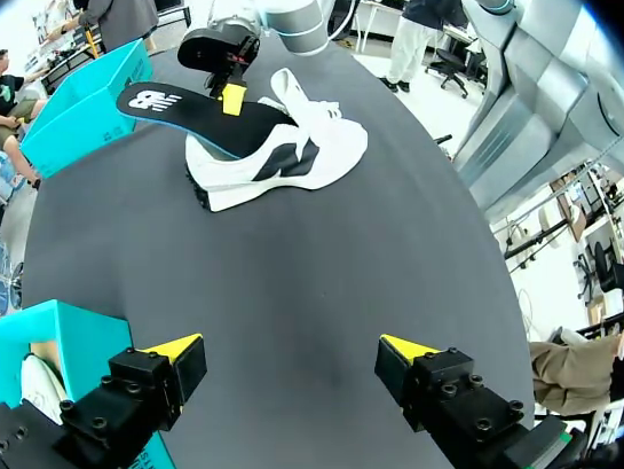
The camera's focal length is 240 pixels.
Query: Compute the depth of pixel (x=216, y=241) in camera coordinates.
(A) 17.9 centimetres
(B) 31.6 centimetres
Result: (B)
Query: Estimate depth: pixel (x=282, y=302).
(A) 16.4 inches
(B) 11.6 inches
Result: (B)
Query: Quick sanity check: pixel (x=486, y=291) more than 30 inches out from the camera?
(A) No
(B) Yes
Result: (A)
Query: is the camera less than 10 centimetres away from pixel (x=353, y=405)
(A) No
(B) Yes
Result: (A)
